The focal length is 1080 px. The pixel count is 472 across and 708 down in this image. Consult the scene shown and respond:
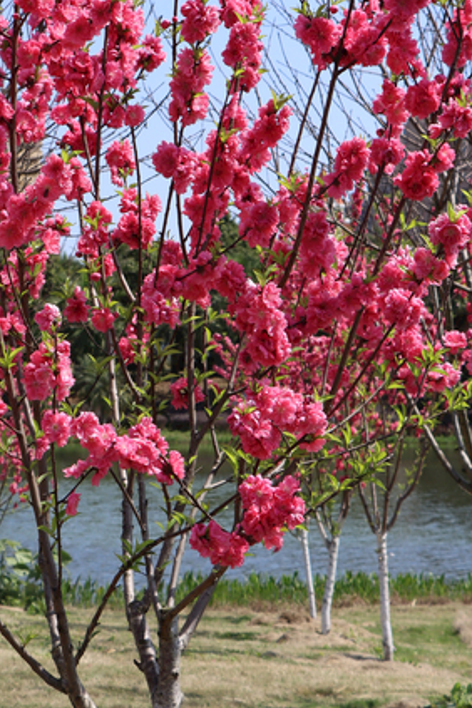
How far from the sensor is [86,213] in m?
3.67

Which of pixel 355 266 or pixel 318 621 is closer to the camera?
pixel 355 266

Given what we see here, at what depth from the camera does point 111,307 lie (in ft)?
11.4

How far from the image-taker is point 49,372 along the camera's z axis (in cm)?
345

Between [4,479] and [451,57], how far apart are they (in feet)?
35.4

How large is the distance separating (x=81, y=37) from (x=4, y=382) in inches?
44.5

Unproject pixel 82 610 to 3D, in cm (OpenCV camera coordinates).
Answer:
(-216, 358, 1513)

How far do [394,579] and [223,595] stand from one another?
298 cm

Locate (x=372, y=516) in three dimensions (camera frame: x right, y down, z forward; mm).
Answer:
(1611, 1930, 13197)

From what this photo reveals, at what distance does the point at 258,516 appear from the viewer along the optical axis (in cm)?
311

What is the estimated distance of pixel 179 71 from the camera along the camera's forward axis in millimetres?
3301

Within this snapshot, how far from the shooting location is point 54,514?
3461 mm

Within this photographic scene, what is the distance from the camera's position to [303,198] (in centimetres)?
360

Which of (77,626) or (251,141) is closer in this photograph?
(251,141)

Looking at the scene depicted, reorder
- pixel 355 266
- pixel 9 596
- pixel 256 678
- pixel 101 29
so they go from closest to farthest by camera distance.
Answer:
pixel 101 29
pixel 355 266
pixel 256 678
pixel 9 596

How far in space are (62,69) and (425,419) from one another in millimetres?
1670

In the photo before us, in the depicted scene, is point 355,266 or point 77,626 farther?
point 77,626

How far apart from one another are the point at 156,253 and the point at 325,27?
1112 mm

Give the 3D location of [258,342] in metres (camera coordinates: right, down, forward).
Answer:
(0.07, -0.04, 3.40)

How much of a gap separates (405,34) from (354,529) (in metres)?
21.5

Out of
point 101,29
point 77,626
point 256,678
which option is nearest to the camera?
point 101,29

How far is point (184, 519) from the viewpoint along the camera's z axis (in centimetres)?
318

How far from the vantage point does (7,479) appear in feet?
42.3
